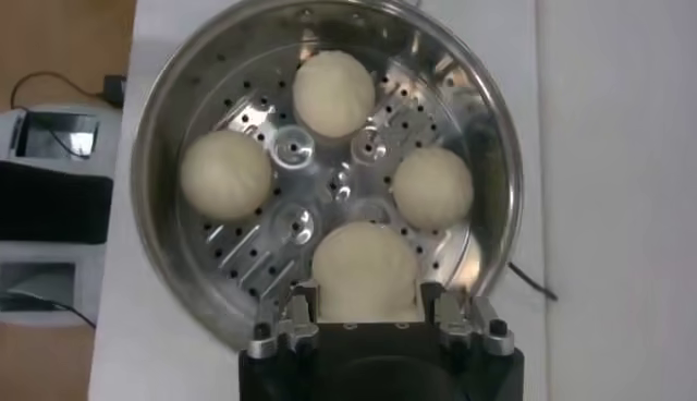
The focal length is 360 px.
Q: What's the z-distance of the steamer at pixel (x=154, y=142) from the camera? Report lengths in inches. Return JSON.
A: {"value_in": 10.3}
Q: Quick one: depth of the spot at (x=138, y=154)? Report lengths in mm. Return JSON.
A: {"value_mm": 252}
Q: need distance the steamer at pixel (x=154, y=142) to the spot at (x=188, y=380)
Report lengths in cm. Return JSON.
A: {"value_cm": 31.6}
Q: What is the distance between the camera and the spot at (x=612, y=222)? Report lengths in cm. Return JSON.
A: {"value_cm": 53.0}
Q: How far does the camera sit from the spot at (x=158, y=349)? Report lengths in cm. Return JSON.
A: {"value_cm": 43.5}
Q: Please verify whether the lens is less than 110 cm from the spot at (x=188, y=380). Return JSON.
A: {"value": true}
